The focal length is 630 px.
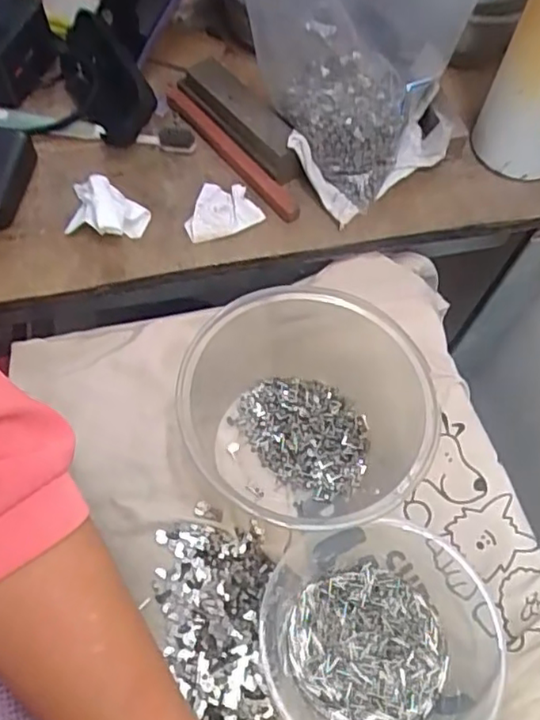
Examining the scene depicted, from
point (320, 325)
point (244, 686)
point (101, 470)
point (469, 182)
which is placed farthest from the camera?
point (469, 182)

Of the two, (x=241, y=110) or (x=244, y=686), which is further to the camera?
(x=241, y=110)

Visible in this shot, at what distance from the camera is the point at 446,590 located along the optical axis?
0.379 m

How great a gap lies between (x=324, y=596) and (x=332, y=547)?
0.095ft

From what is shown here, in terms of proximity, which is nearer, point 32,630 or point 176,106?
point 32,630

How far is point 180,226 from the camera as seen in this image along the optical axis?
0.449 meters

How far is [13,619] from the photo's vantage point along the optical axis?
255 millimetres

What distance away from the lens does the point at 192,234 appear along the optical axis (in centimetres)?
44.4

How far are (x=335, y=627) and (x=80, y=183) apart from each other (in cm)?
34.4

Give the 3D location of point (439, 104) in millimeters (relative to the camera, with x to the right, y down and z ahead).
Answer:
(133, -201, 502)

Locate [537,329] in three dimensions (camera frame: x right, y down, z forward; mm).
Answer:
(251, -28, 598)

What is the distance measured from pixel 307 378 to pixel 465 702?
0.212 m

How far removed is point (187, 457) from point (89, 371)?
0.092m

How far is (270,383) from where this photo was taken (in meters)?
0.431

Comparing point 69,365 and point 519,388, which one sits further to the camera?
point 519,388

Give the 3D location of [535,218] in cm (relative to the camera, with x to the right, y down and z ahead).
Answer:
(20.0, -10.6, 48.0)

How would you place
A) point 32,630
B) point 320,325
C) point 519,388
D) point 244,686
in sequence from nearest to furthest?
point 32,630
point 244,686
point 320,325
point 519,388

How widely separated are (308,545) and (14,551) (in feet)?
0.566

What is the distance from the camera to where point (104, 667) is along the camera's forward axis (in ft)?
0.818

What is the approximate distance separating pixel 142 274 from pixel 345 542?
0.219 meters

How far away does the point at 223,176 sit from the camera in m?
0.470

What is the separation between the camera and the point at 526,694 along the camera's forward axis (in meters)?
0.337

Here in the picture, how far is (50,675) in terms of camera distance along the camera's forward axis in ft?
0.827
